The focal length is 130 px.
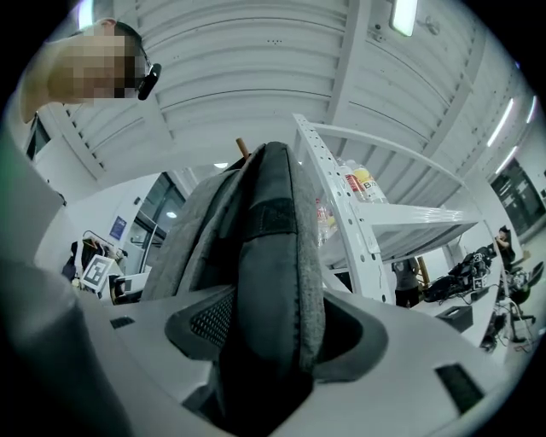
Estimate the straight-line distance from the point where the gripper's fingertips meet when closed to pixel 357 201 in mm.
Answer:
207

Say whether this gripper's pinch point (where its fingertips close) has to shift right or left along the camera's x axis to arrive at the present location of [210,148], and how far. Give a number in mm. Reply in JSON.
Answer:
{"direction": "left", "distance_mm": 641}

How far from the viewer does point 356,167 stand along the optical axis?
303mm

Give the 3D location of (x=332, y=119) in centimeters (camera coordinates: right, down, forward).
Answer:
(57.8, -98.4, 102.8)

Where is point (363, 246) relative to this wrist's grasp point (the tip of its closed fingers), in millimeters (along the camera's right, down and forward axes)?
(138, -13, 57)

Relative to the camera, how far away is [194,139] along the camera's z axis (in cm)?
122.6

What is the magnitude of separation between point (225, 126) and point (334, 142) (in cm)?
124.4

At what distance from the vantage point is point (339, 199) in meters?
0.211

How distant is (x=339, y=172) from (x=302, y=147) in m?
0.345

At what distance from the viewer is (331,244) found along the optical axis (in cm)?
34.6

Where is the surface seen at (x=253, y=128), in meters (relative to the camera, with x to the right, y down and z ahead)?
(-0.217, -0.985, 1.237)

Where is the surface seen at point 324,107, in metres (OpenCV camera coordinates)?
(0.531, -1.156, 1.055)

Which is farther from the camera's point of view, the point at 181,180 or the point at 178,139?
the point at 181,180

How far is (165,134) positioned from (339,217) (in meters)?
1.897

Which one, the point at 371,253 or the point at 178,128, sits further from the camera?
the point at 178,128

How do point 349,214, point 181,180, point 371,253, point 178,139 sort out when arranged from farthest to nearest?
point 181,180, point 178,139, point 349,214, point 371,253

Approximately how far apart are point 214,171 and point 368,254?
4330 mm

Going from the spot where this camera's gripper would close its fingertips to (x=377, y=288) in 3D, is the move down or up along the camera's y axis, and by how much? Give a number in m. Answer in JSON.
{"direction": "down", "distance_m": 0.039}

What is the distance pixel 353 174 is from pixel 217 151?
52.55 inches

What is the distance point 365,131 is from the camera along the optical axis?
4.041 feet

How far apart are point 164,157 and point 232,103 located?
3.131 feet

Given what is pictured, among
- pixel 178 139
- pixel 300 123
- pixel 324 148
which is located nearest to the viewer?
pixel 324 148

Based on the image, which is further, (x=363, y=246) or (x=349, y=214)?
(x=349, y=214)

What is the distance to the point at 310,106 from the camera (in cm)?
105.0

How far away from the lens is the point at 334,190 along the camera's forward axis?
0.222 m

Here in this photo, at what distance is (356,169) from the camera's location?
0.299 meters

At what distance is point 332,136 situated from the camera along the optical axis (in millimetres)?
461
